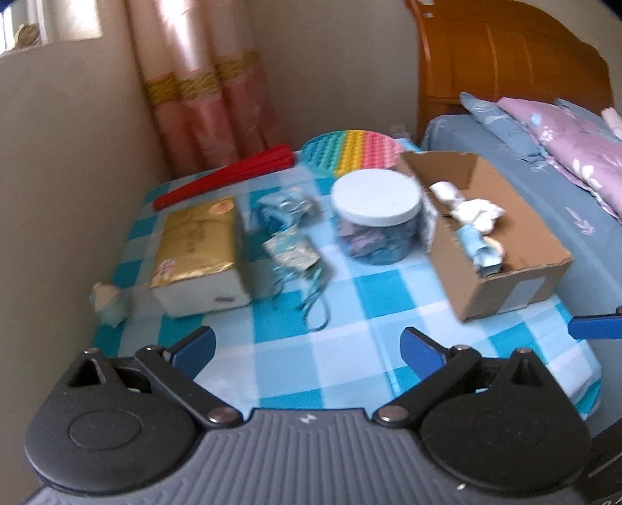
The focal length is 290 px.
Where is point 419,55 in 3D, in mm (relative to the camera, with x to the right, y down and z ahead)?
(446, -821, 883)

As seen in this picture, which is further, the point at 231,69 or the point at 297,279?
the point at 231,69

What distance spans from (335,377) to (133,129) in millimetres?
582

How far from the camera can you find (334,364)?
24.4 cm

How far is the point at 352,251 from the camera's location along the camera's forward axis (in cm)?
32.6

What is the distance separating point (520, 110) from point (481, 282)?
950mm

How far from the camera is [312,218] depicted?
15.58 inches

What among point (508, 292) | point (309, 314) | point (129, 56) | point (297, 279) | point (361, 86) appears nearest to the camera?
point (508, 292)

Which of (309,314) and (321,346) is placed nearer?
(321,346)

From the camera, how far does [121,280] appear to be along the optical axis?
0.36 metres

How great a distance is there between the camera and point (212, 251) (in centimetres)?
27.9

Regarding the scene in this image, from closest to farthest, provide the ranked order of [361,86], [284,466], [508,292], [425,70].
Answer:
[284,466] → [508,292] → [425,70] → [361,86]

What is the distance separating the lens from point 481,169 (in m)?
0.35

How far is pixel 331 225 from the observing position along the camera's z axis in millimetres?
382

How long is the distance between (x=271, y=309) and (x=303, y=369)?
0.08 metres

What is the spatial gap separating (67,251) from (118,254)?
12.5 centimetres

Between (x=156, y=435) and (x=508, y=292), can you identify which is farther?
(x=508, y=292)

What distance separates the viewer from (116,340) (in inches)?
11.18

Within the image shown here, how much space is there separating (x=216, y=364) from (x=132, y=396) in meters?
0.21

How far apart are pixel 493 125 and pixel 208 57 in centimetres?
95.1

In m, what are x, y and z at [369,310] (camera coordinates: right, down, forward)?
(0.061, 0.049, 0.280)

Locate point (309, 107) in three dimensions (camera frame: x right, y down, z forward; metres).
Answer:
(0.004, -0.645, 1.097)

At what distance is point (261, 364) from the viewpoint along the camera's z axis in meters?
0.25
